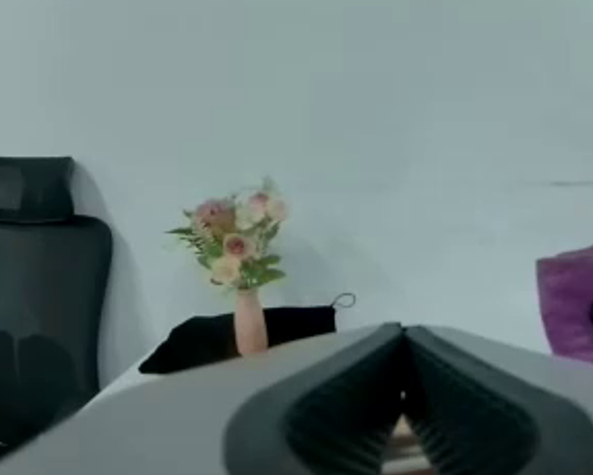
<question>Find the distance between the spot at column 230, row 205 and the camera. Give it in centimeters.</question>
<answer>47.5 cm</answer>
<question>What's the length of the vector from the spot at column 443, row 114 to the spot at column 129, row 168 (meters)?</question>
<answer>0.745 m</answer>
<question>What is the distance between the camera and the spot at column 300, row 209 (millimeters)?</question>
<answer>684 mm</answer>
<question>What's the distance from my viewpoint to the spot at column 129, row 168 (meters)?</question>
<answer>0.752 m</answer>
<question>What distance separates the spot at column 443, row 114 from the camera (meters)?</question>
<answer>0.587 m</answer>
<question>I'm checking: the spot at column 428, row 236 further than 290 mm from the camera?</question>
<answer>Yes</answer>
